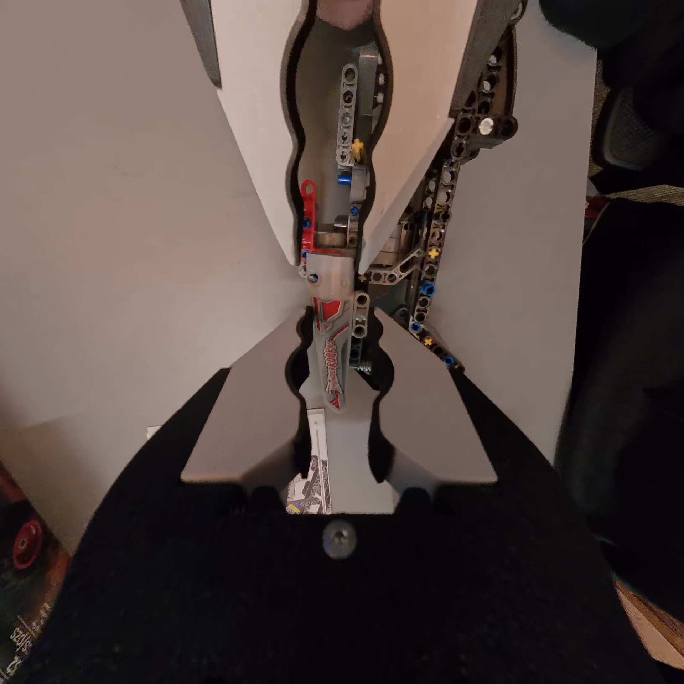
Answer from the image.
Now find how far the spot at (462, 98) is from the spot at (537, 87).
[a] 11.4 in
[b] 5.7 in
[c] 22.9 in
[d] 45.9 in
b
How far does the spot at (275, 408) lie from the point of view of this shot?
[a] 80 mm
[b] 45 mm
a
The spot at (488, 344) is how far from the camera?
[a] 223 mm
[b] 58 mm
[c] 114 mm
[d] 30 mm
a
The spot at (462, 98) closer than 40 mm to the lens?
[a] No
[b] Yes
a
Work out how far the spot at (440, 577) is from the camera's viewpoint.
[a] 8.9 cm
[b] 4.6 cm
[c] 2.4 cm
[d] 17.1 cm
b
